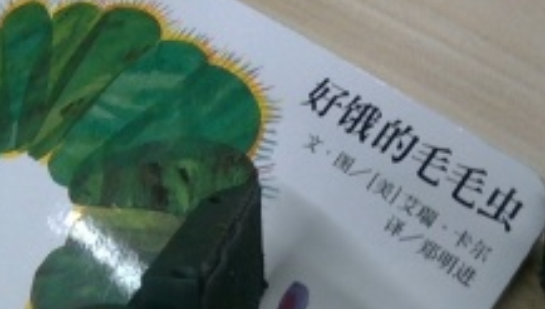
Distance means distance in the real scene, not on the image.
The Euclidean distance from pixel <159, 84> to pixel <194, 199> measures 1.5 inches.
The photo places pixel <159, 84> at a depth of 6.0 inches.
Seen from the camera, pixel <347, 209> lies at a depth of 4.8 inches.
